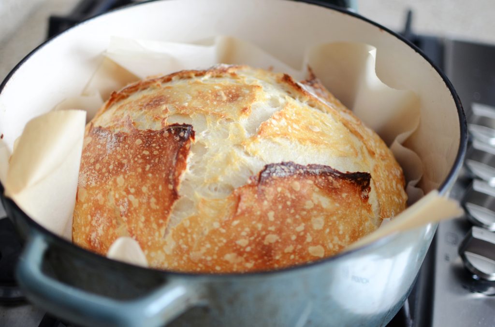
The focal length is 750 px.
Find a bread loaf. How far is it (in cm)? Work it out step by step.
Pixel: (230, 171)
Endpoints: (80, 171), (401, 174)
Size in pixels = √((401 - 80)² + (174 - 171)²) = 321 px
True size ≈ 20.0 cm
Distance from the camera = focal length × true size / size in pixels = 750 × 20.0 / 321 = 46.7 cm
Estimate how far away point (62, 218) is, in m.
0.461
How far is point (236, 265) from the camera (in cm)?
43.4
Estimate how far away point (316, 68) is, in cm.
58.2
